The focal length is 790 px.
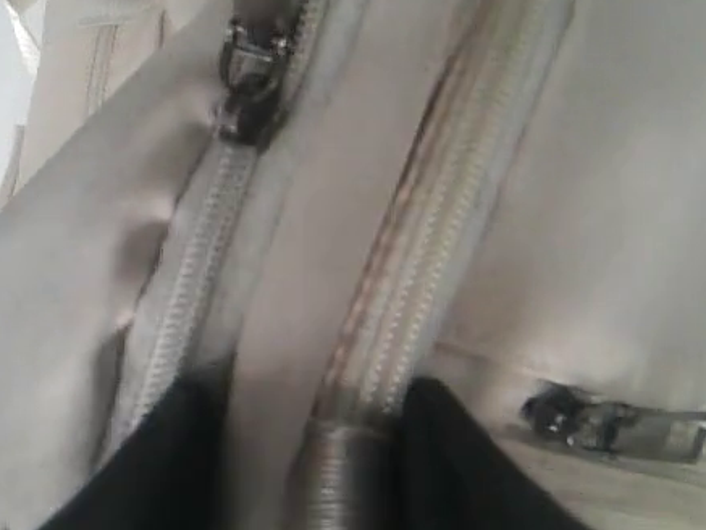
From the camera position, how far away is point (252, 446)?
0.332 feet

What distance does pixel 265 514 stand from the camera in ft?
0.331

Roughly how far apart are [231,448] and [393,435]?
0.021m

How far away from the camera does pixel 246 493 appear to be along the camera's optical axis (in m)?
0.102

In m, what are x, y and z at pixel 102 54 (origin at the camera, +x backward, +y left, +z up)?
(-0.398, 0.129, 0.108)

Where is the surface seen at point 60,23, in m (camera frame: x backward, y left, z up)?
(-0.415, 0.157, 0.130)

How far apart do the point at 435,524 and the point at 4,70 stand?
1.810 ft

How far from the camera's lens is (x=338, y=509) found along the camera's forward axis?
98mm

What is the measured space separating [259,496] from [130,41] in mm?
333

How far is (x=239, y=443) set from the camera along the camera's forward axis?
102mm

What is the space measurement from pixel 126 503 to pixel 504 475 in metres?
0.040

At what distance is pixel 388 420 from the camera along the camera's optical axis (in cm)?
10.4

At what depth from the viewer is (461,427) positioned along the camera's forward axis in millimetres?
98

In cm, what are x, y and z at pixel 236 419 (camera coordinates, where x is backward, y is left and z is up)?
(-10.2, 1.5, -2.0)

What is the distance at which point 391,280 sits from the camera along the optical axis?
105 mm

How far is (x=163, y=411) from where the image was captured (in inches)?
3.93
